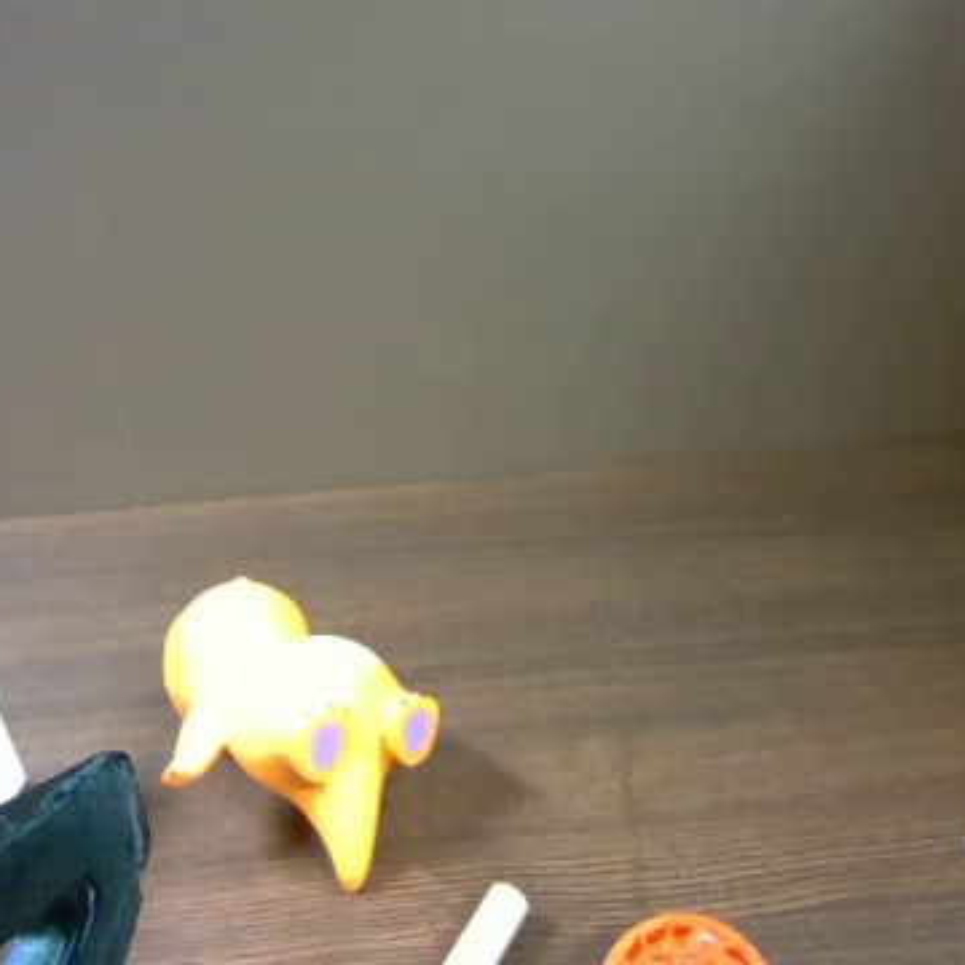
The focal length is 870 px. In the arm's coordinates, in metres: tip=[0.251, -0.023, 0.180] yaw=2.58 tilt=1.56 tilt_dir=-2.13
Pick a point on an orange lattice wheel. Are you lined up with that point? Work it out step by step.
Orange lattice wheel: at (682, 926)
Where the gripper would land if it went straight down: below the picture
Error right in the picture ≈ 0.026 m
Error up in the picture ≈ 0.118 m
Picture right, in the arm's axes = (cos(yaw), sin(yaw)) = (cos(2.58), sin(2.58)) = (-0.846, 0.533)
Picture up, in the arm's axes = (-sin(yaw), cos(yaw)) = (-0.533, -0.846)
Move = error right × picture right + error up × picture up = 0.026 × (-0.846, 0.533) + 0.118 × (-0.533, -0.846) = (-0.085, -0.086) m
New position = tip + move = (0.251, -0.023) + (-0.085, -0.086) = (0.166, -0.109) m
Length of the move = √((-0.085)² + (-0.086)²) = 0.121 m
Lined up (within 0.02 m)? 0.121 ≥ 0.02, so no
